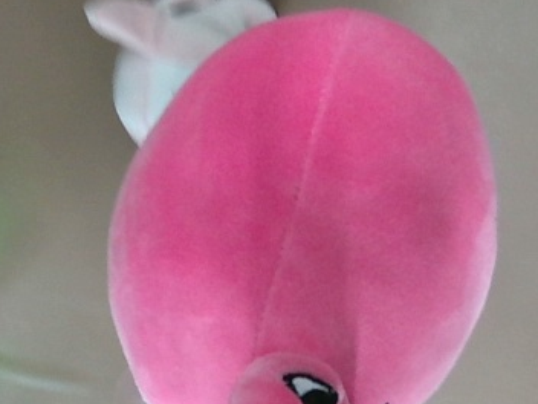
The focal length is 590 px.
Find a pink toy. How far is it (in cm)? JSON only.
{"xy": [303, 227], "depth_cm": 17.1}
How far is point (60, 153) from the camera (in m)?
0.622
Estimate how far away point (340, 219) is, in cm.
17.3
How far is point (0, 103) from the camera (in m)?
0.586
